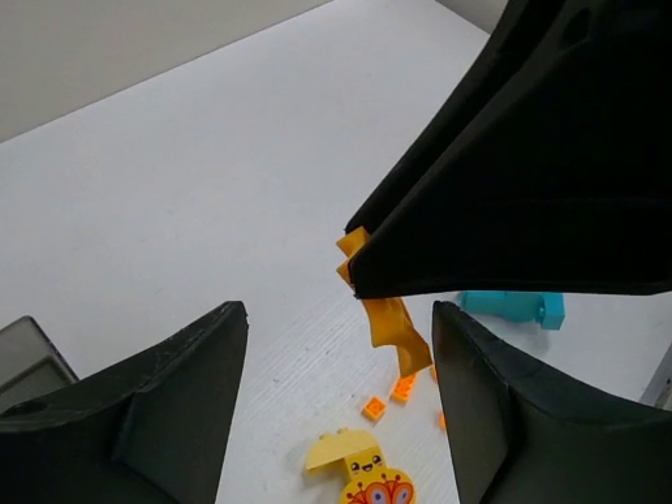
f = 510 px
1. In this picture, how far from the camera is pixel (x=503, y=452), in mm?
76 mm.
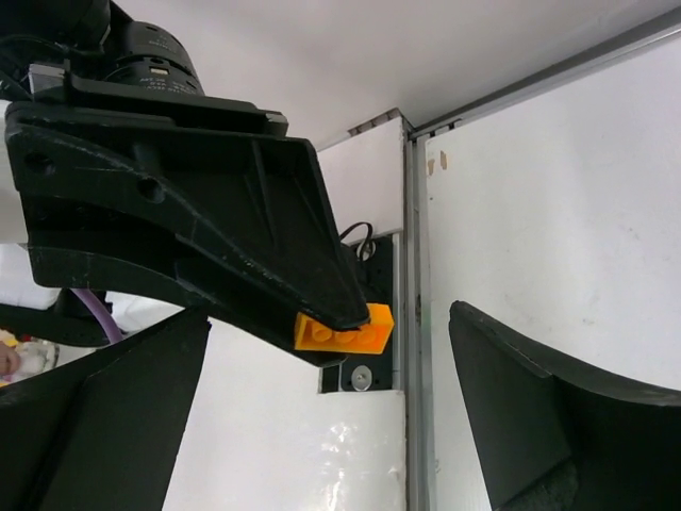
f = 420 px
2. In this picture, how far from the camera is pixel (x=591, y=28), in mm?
524 mm.
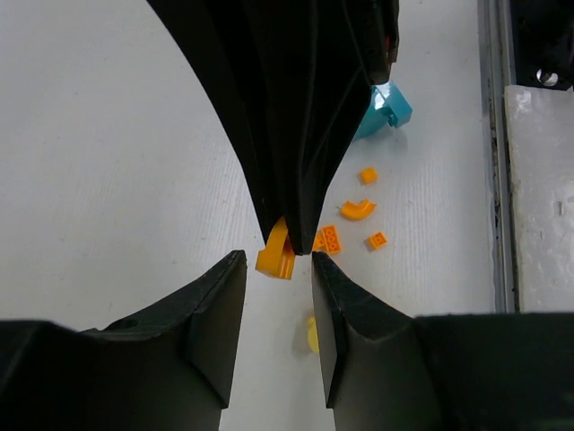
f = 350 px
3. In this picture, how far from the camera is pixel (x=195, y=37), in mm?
103 mm.
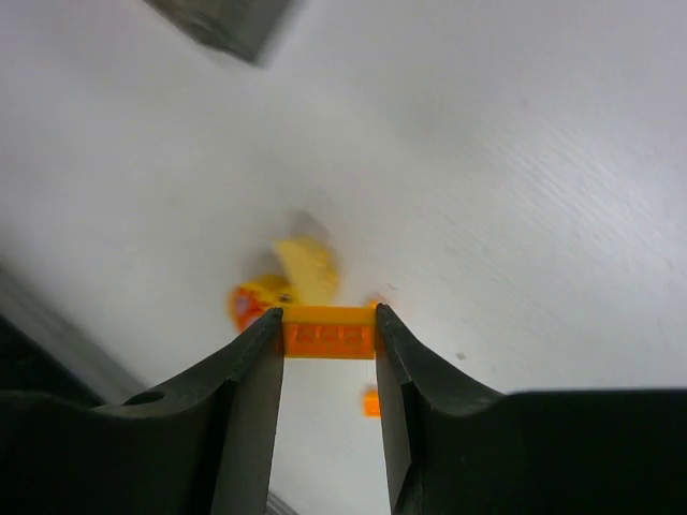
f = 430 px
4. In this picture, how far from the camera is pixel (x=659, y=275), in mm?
259 mm.
